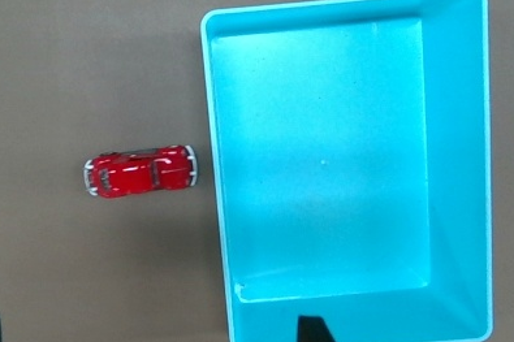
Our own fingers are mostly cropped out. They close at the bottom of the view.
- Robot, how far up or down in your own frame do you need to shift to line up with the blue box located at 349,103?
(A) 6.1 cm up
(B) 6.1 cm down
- A
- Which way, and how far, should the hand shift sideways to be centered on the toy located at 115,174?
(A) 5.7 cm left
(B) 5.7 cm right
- A
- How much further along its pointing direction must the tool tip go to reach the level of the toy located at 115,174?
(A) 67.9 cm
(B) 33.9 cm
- B
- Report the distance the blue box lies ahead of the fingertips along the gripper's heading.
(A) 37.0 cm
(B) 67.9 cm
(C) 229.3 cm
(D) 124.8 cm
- A
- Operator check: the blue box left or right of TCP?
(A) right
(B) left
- A
